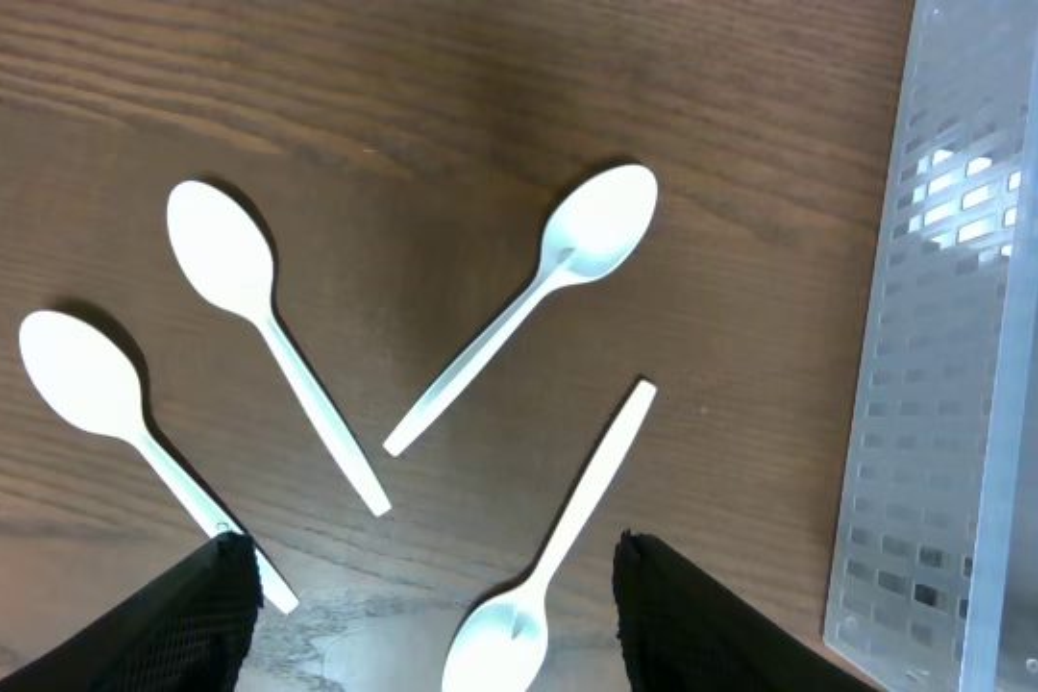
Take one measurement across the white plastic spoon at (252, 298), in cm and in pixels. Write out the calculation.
Real span ~ 16.8 cm
Edges: (177, 185), (389, 503)
Span in pixels = sqrt((389 - 177)**2 + (503 - 185)**2) = 382 px
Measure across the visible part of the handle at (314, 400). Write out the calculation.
Real span ~ 10.0 cm
Edges: (265, 321), (384, 512)
Span in pixels = sqrt((384 - 265)**2 + (512 - 321)**2) = 225 px
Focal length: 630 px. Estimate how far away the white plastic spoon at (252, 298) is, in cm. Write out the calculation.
Depth = focal length * real span / span in pixels = 630 * 16.8 / 382 = 27.7 cm
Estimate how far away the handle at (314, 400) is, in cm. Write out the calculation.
Depth = focal length * real span / span in pixels = 630 * 10.0 / 225 = 28.0 cm
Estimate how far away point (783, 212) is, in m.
0.291
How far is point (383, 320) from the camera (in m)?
0.283
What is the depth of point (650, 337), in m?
0.284
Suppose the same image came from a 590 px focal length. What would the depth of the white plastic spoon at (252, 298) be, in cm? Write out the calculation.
Depth = focal length * real span / span in pixels = 590 * 16.8 / 382 = 25.9 cm
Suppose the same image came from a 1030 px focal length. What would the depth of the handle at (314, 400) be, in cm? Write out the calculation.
Depth = focal length * real span / span in pixels = 1030 * 10.0 / 225 = 45.8 cm
